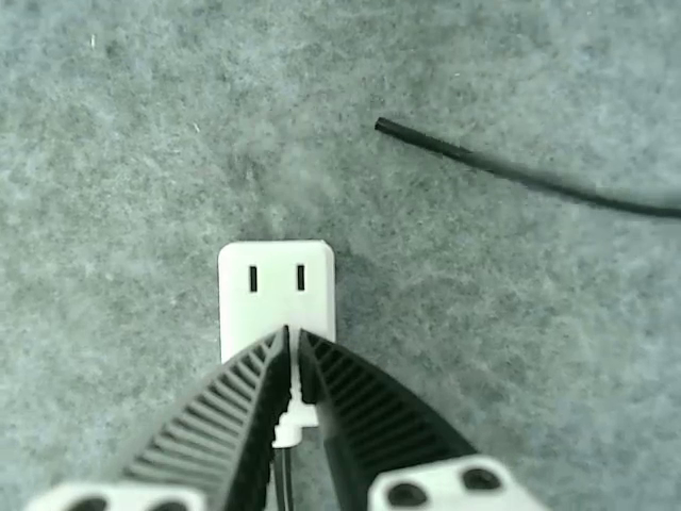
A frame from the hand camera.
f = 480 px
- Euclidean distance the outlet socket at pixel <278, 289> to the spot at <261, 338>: 18mm.
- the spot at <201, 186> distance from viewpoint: 140mm.
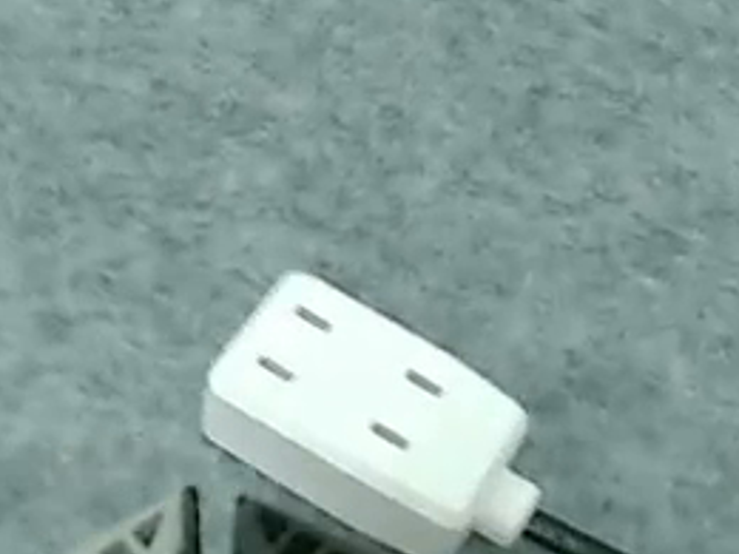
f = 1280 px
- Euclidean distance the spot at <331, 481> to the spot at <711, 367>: 93mm.
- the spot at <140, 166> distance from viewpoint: 254mm.
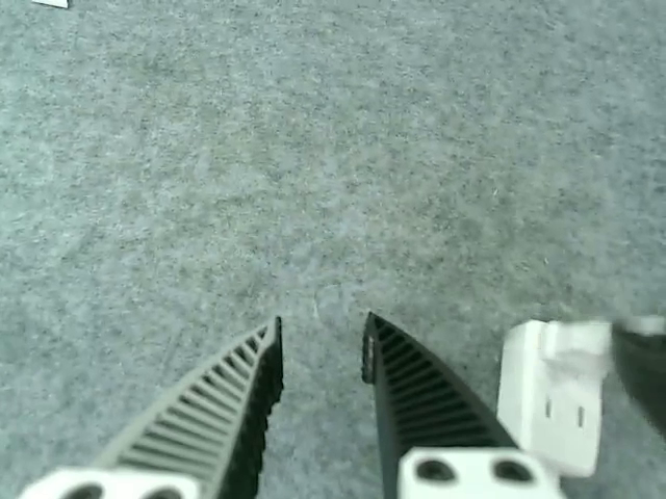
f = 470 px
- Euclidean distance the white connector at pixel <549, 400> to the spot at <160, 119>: 202mm.
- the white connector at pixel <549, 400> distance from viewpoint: 157mm.
